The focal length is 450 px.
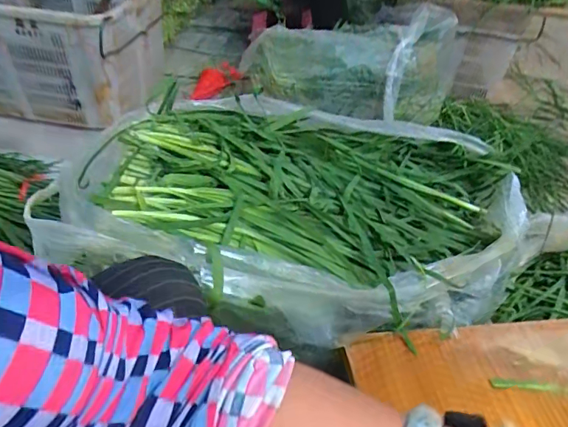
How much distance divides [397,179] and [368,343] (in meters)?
0.275

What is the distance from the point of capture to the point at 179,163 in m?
0.564

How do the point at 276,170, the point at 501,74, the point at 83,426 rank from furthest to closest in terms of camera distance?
the point at 501,74, the point at 276,170, the point at 83,426

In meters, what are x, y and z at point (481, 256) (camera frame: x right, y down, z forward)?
(0.260, 0.057, 0.587)

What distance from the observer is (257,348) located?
237 millimetres

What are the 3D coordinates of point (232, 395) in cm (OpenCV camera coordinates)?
(-2.5, 8.8, 21.4)

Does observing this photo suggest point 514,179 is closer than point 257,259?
No

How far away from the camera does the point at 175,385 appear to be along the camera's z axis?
0.715ft

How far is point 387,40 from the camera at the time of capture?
3.737 ft

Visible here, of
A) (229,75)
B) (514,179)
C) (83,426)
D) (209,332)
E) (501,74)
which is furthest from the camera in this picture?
(501,74)

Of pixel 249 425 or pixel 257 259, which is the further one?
pixel 257 259

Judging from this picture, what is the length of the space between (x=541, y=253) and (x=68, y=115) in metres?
1.416

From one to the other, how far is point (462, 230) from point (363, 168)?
0.586 feet

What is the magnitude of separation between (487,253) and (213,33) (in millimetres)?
1896

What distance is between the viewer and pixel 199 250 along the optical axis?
0.443 m

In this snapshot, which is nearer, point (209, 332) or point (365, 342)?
point (209, 332)

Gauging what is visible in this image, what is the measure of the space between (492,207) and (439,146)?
0.410 ft

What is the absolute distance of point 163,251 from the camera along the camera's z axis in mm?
422

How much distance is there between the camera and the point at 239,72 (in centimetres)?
131.5

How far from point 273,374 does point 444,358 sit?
332mm

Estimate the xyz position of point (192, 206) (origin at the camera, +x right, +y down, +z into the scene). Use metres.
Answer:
(-0.103, -0.008, 0.505)

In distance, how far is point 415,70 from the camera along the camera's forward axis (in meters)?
1.133

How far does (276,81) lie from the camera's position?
4.095ft
